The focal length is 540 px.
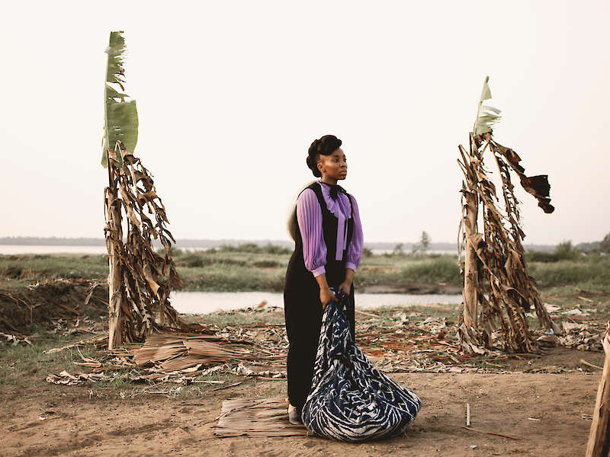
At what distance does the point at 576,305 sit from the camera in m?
9.86

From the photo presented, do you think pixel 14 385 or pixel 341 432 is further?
pixel 14 385

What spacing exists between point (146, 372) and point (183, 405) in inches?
46.8

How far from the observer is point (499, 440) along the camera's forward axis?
10.1 feet

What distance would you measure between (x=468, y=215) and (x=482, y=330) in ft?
4.30

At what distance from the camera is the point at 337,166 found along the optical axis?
132 inches

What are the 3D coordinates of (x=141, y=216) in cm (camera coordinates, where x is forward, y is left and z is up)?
(597, 181, 13)

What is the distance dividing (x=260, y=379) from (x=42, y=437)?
197cm

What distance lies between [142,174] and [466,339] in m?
4.05

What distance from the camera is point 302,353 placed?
3385 millimetres

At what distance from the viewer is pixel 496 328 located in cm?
612

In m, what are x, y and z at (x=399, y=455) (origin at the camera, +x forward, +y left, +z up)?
(2.87, -0.50, -1.19)

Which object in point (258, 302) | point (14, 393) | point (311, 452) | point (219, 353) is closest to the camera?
point (311, 452)

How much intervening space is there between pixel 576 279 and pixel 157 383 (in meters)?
14.6

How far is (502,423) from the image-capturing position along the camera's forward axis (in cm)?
339

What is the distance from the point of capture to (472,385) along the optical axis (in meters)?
4.32

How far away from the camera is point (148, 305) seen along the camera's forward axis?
6.11 m

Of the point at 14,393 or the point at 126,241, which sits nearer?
the point at 14,393

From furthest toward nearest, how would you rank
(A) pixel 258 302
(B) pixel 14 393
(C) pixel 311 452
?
(A) pixel 258 302
(B) pixel 14 393
(C) pixel 311 452

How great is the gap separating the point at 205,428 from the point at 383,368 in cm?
225

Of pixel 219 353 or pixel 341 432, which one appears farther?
pixel 219 353

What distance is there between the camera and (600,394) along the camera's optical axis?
2466mm

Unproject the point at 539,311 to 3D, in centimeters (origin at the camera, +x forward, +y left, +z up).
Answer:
(603, -258, -92)
